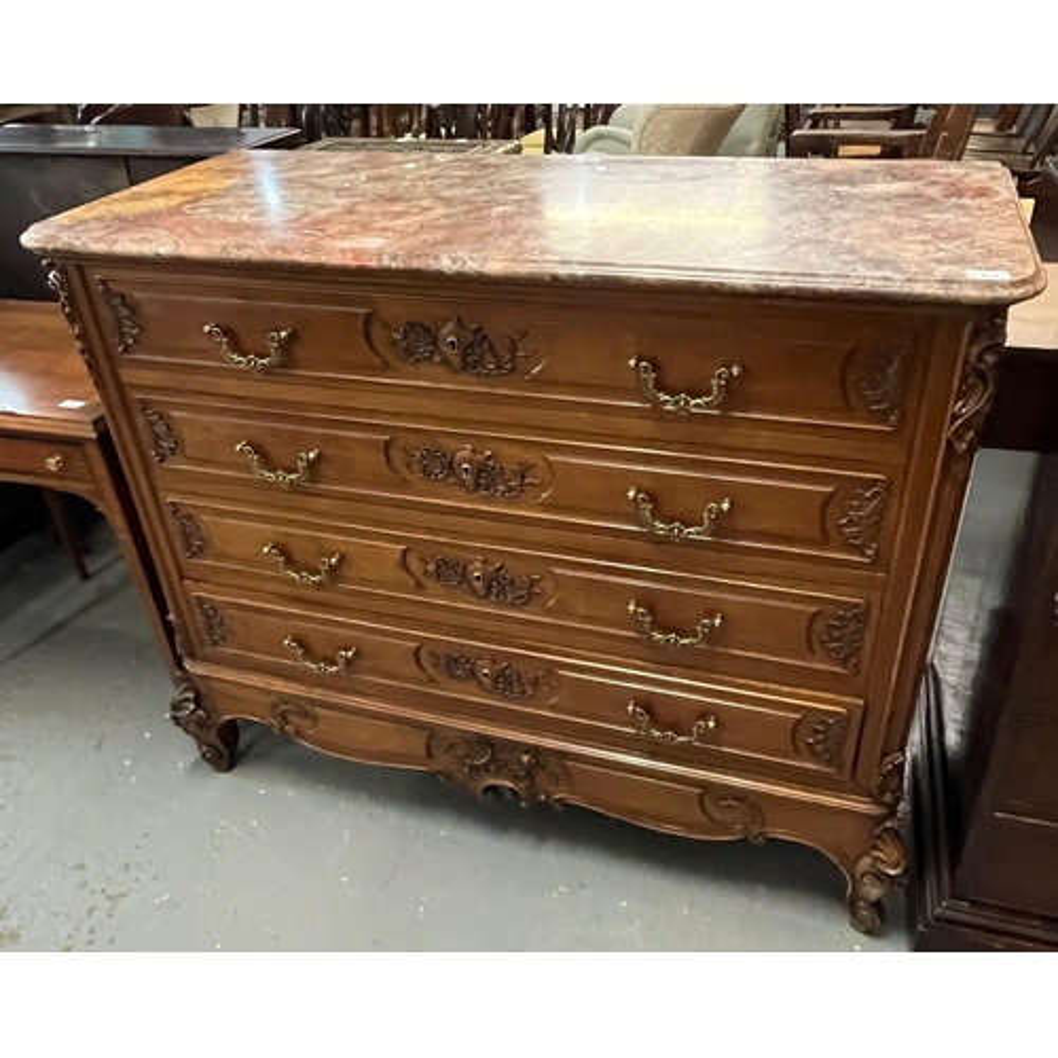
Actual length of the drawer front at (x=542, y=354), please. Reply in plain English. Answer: Looks like 1.02 metres.
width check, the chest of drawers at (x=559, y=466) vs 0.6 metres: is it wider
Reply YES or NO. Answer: YES.
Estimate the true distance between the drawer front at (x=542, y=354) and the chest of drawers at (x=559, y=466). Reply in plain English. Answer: Somewhere around 0.16 metres.
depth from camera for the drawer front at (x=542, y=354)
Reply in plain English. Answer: I'd say 1.78 metres.
